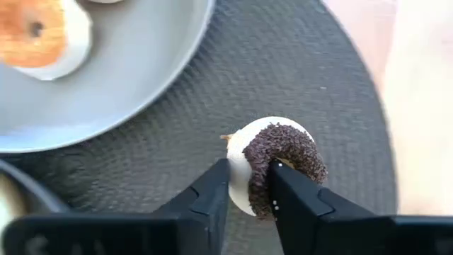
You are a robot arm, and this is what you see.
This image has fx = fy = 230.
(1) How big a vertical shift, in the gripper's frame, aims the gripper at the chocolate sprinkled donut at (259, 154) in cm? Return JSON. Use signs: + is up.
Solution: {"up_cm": 1.3}
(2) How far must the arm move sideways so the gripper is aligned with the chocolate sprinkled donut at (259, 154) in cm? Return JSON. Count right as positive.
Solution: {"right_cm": 0.3}
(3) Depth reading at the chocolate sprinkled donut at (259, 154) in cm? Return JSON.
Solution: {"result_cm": 9.7}
